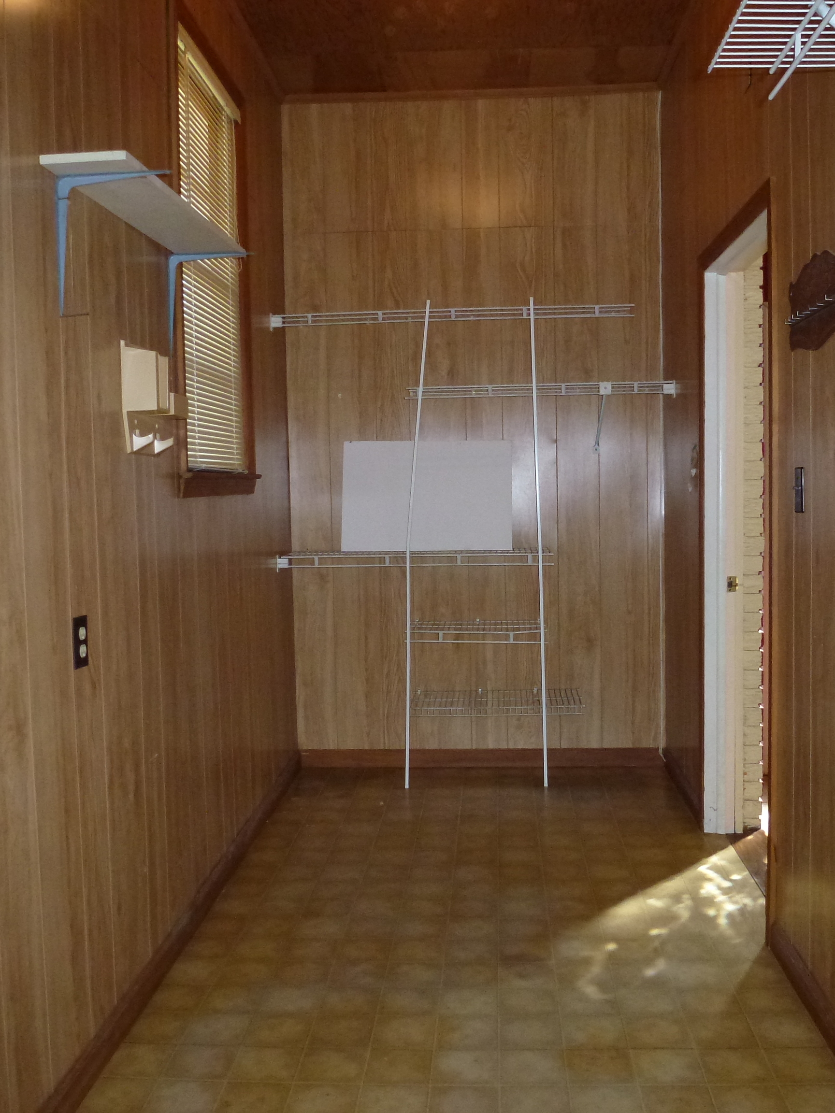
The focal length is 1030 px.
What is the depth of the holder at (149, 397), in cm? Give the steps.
Endpoints: (152, 350), (155, 454)
Physical size ≈ 27.4 cm
Size in pixels = √((155 - 152)² + (454 - 350)²) = 104 px
Depth = focal length × physical size / size in pixels = 1030 × 27.4 / 104 = 271.4 cm
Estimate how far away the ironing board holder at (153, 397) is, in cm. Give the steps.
Endpoints: (151, 350), (154, 454)
Physical size ≈ 27.6 cm
Size in pixels = √((154 - 151)² + (454 - 350)²) = 104 px
Depth = focal length × physical size / size in pixels = 1030 × 27.6 / 104 = 273.3 cm
